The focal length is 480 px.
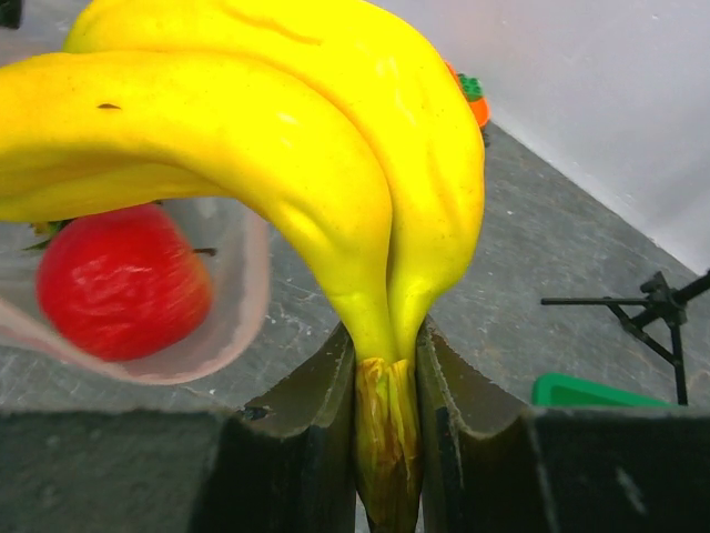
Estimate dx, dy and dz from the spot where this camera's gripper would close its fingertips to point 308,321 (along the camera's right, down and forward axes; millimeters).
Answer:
(-50, 30, 272)

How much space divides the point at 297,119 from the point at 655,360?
527mm

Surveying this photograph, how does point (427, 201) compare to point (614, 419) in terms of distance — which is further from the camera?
point (427, 201)

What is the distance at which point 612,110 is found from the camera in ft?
1.820

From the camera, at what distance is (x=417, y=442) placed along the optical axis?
0.348ft

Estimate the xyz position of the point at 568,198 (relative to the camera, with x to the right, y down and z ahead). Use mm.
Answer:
(273, -87, 591)

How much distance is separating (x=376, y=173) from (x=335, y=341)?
0.041 m

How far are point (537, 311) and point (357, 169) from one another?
0.429 m

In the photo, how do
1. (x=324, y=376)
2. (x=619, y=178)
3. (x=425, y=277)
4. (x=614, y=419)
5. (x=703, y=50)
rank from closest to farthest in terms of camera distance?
(x=614, y=419)
(x=324, y=376)
(x=425, y=277)
(x=703, y=50)
(x=619, y=178)

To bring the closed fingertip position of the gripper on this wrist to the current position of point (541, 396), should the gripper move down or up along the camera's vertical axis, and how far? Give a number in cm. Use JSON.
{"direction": "down", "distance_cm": 8.5}

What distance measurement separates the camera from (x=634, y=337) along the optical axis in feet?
1.638

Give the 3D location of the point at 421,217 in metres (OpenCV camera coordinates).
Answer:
(0.016, -0.012, 0.111)

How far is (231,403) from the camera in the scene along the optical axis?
1.222 ft

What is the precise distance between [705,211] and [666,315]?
0.199 metres

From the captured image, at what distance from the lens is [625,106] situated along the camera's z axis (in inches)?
21.36

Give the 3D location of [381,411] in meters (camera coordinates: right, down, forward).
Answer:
(0.006, 0.032, 0.105)

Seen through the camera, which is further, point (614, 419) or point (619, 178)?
point (619, 178)

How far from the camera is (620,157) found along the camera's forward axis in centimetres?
58.0

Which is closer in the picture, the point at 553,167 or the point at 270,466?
the point at 270,466

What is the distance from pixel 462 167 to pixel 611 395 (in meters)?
0.354

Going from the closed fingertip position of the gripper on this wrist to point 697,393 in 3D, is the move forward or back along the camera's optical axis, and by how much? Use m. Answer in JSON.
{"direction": "forward", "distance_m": 0.331}

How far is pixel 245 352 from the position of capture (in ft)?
1.295

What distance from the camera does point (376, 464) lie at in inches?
4.11

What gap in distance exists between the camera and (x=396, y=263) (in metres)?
0.117

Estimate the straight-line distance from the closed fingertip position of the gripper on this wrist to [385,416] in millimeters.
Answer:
47

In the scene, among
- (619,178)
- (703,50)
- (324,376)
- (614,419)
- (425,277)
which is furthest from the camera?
(619,178)

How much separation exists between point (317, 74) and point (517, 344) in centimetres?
40.3
